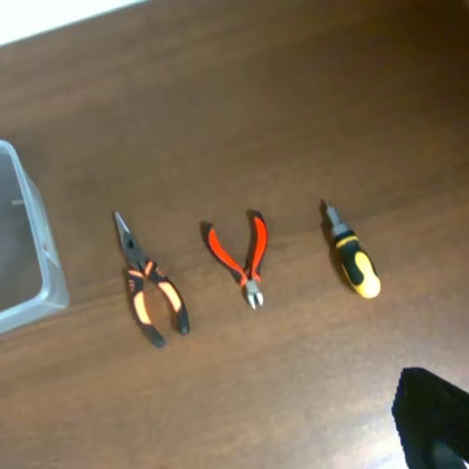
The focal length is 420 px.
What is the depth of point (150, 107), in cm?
57.2
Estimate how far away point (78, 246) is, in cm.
51.1
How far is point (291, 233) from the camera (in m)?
0.50
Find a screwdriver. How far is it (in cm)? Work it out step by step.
Position in the image: (360, 272)
Edges: (325, 202), (373, 298)
Apparent size = sqrt((373 - 325)^2 + (298 - 202)^2) = 107 px
Physical size: about 12.3 cm
Distance from the camera = focal length * physical size / apparent size = 420 * 12.3 / 107 = 48.3 cm
